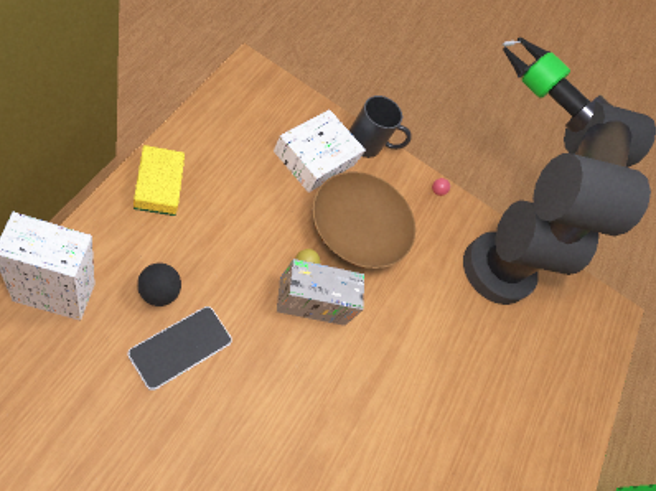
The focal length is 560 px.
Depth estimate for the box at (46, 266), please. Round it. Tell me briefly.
Around 26 inches.

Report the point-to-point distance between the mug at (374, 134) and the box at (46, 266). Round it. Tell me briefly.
Roughly 25 inches in a straight line.

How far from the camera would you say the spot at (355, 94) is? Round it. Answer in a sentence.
It's roughly 88 inches from the lens.

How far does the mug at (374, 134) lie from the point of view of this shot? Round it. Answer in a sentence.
The depth is 42 inches.

